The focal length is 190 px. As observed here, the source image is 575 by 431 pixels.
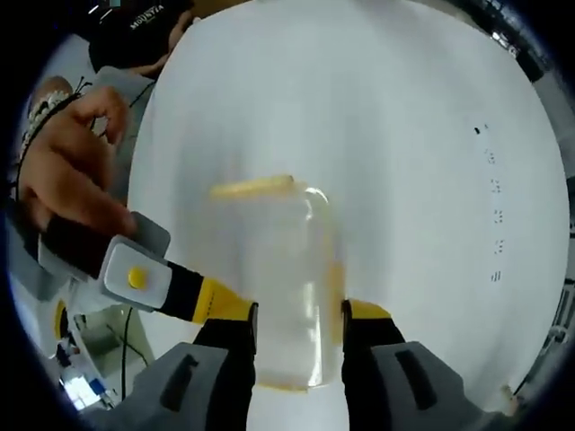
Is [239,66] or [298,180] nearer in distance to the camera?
[298,180]

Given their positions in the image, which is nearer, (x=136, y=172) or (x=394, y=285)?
(x=394, y=285)

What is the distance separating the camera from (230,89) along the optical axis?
0.718 feet

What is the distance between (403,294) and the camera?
173mm

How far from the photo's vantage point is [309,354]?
0.188 m

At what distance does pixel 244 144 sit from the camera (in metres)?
0.210

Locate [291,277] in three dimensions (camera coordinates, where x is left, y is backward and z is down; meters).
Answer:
(0.004, -0.195, 0.062)

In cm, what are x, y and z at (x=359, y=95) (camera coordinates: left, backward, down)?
(-7.9, -18.8, -15.1)

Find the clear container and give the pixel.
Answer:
[274,283]

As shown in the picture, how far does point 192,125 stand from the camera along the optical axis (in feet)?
0.743

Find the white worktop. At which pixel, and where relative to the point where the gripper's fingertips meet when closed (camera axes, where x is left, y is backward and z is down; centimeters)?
(413, 135), offset (-12.8, -4.9, -15.3)

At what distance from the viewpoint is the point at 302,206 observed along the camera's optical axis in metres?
0.196

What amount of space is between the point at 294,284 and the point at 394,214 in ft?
0.424

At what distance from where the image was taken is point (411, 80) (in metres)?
0.176

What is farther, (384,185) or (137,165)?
(137,165)

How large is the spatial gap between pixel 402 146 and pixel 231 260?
0.236 m

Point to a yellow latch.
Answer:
(252, 188)

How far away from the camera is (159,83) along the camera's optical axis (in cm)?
25.7

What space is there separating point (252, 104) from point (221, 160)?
8.4 cm

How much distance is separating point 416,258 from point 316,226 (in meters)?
0.116
